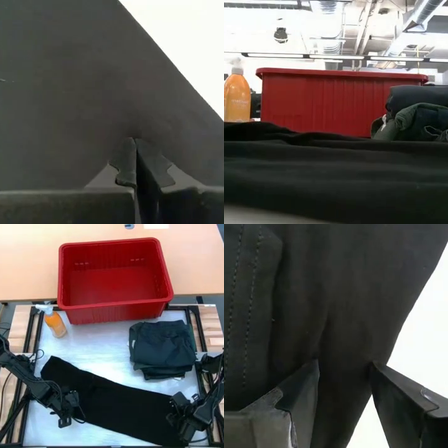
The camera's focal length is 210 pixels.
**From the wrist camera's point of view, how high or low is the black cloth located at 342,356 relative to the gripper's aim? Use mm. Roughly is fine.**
8 millimetres up

